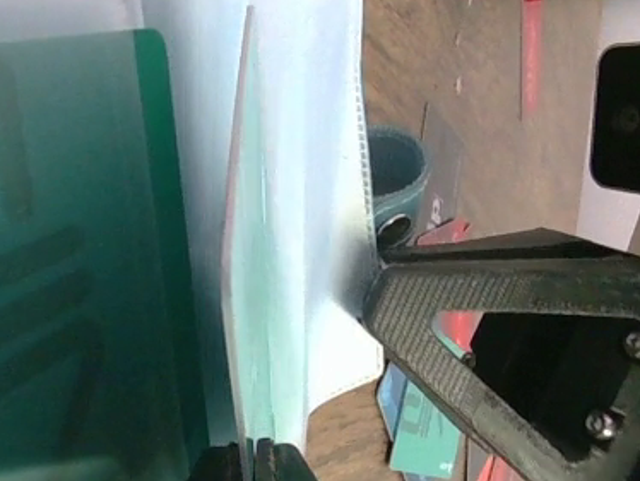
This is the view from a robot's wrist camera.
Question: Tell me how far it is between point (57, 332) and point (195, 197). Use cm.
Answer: around 3.0 cm

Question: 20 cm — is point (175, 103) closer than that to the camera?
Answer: yes

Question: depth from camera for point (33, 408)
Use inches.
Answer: around 2.9 in

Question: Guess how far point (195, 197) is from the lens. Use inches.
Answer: around 3.8 in

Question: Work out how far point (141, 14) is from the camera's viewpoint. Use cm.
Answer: around 8.3 cm

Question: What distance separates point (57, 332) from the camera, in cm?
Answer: around 7.6 cm

